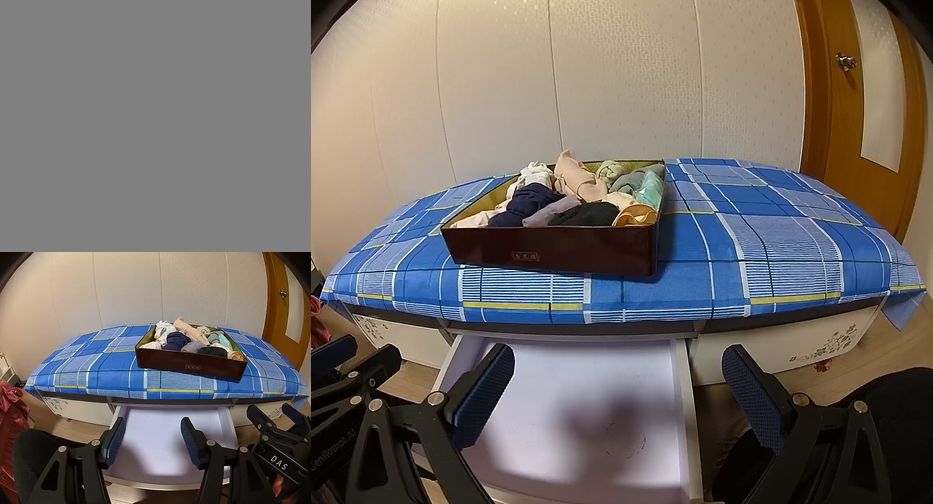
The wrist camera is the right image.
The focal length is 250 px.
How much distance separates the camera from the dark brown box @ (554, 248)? That's 0.245 m.
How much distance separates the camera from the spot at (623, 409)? That's 0.339 m.
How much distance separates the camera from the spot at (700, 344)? That's 0.357 m.
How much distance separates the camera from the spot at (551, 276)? That's 0.271 m.
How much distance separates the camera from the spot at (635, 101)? That's 0.592 m.
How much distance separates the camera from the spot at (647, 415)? That's 0.328 m.
